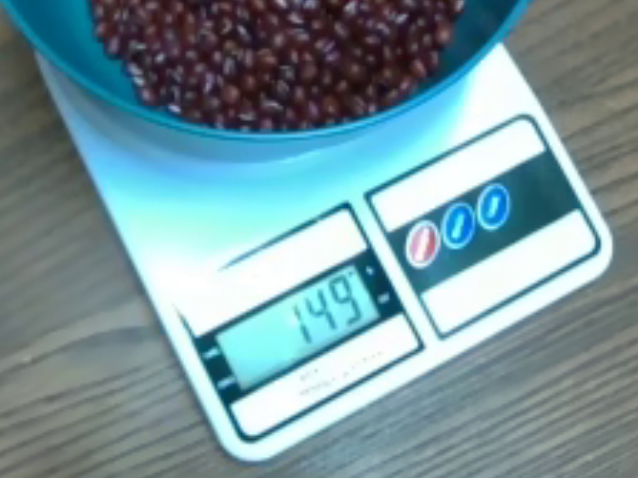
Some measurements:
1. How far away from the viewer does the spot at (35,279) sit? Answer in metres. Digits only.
0.332
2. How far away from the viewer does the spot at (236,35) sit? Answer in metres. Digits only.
0.294
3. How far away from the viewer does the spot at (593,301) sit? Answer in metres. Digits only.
0.343
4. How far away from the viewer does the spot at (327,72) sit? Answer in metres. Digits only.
0.290
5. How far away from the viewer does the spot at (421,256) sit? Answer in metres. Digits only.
0.324
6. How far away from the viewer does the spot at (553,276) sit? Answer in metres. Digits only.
0.329
